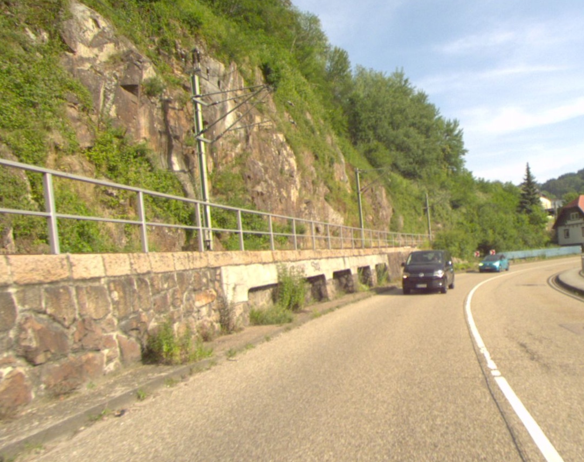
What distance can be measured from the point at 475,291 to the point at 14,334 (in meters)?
20.5

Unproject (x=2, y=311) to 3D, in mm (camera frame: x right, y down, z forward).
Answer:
(-2794, 837, 5740)

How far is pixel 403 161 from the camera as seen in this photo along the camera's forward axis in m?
76.9

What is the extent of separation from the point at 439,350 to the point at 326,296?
952 cm

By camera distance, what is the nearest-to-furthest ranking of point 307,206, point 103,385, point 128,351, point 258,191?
point 103,385 → point 128,351 → point 258,191 → point 307,206

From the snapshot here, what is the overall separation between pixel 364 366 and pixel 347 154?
48.8 meters

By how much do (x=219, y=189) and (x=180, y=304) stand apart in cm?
1988

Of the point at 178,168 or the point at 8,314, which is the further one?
the point at 178,168

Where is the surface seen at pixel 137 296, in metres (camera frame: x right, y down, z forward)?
(-2.15, 0.99, 7.99)

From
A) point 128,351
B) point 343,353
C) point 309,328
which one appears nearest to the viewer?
point 128,351

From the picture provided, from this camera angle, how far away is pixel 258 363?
847cm

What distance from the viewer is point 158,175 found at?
22711 millimetres

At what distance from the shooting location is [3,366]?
5.65 m

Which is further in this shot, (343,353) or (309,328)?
(309,328)

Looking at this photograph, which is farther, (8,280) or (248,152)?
(248,152)

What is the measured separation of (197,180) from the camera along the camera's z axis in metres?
24.6

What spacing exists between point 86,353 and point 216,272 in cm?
422

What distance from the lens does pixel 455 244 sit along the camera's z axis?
43090 mm

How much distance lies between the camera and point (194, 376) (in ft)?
24.4

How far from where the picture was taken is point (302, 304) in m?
14.3

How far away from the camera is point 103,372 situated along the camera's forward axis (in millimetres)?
7042

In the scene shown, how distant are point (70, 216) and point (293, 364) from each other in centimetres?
1133

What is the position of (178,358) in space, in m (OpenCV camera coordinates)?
(-1.59, 1.94, 7.92)
